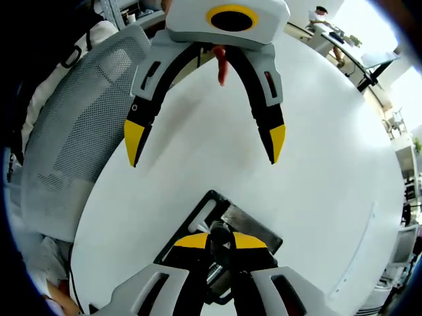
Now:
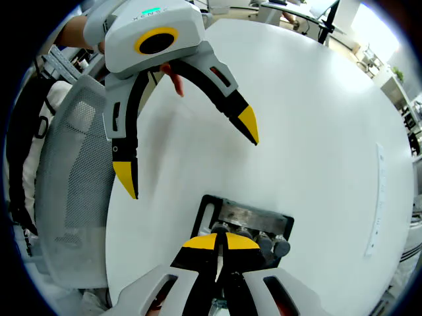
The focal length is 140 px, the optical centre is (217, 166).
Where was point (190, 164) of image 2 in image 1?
[205, 154]
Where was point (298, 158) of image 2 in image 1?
[304, 186]
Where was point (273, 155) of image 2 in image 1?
[285, 176]
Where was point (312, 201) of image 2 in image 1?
[302, 230]
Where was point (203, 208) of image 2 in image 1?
[204, 202]
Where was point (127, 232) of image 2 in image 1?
[114, 196]
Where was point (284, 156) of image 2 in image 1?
[293, 180]
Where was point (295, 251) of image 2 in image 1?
hidden
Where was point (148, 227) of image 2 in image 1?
[138, 200]
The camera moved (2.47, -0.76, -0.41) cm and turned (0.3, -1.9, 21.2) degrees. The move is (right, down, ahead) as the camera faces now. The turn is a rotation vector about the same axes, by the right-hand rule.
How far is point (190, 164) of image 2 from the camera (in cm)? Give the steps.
Same point in image 1: (205, 154)
Lens distortion: small
With the camera's turn undone = (205, 154) rotated by (-0.3, 1.9, -21.2) degrees = (206, 159)
Parallax in x = 206 - 190 = 16 px
Pixels from centre = 206 - 217 = -11 px
Depth = (focal length * move right - pixels from centre * move ahead) / parallax = (140 * 2.47 - (-11) * (-0.41)) / 16 = (345.8 - 4.51) / 16 = 341.29 / 16 = 21.3 cm
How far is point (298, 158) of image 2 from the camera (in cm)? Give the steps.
Same point in image 1: (304, 186)
Lens distortion: too large to triangulate
Estimated depth: about 19.8 cm
